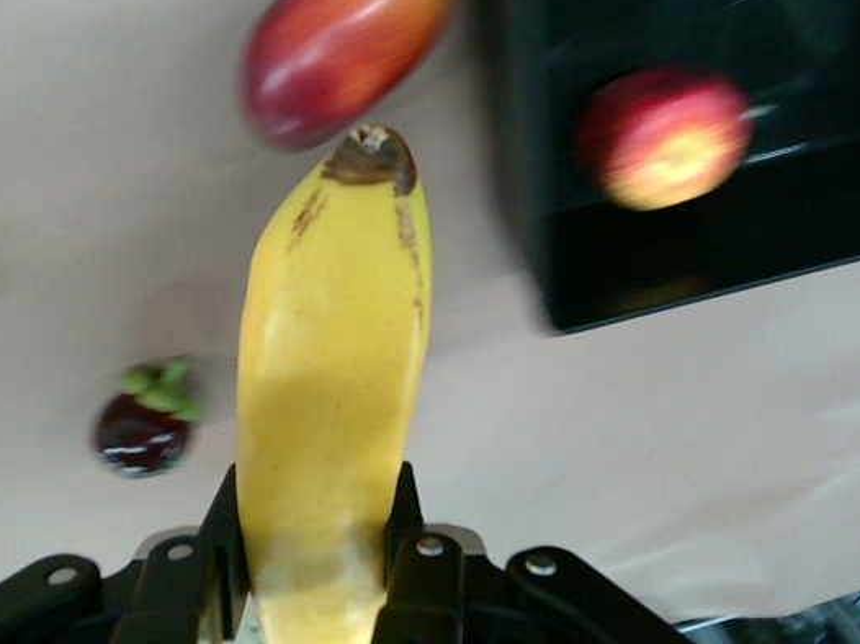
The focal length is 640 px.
The small dark purple fruit — how long is it, in centimetres? Number only. 7.7
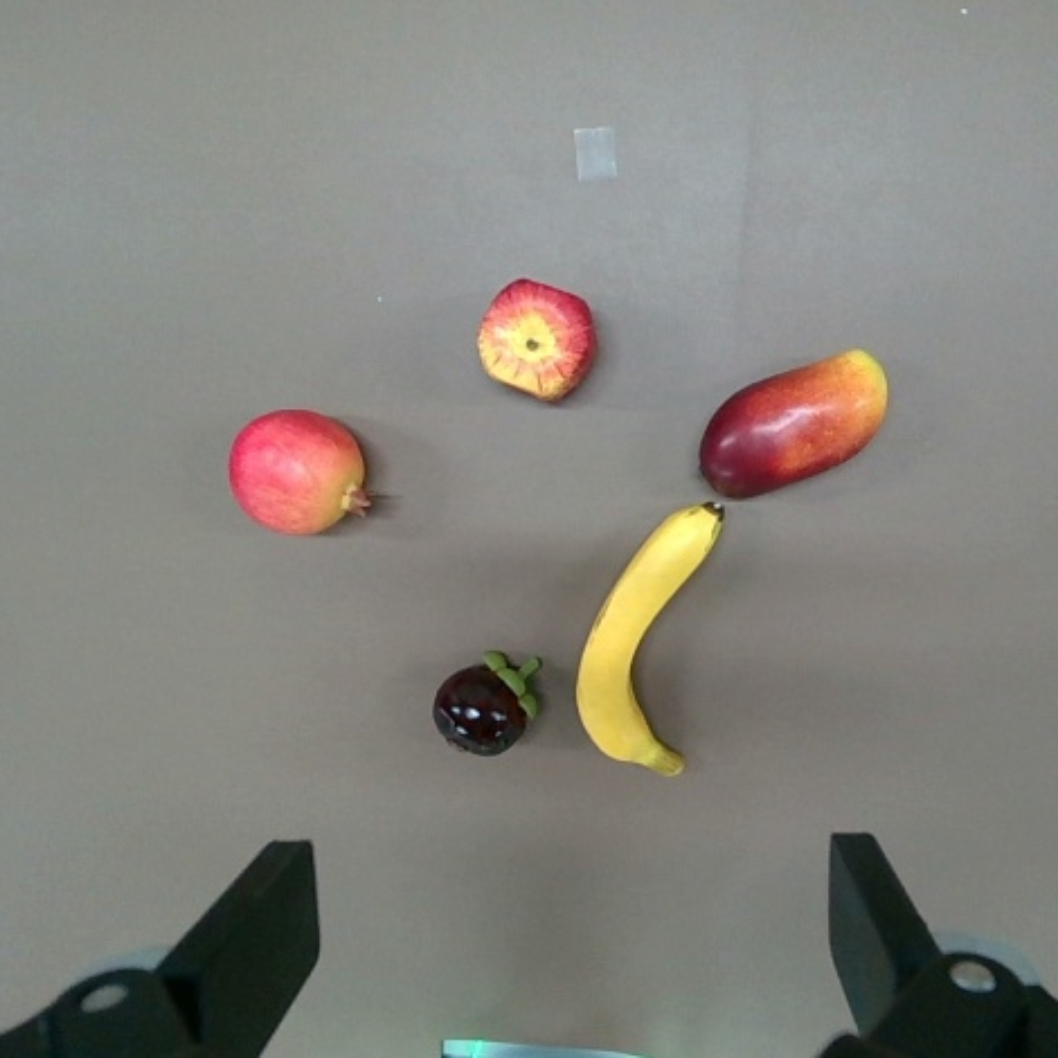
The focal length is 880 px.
The mango-like fruit seen at x=809, y=417 — how long is it, in centimetres? Number only. 11.3
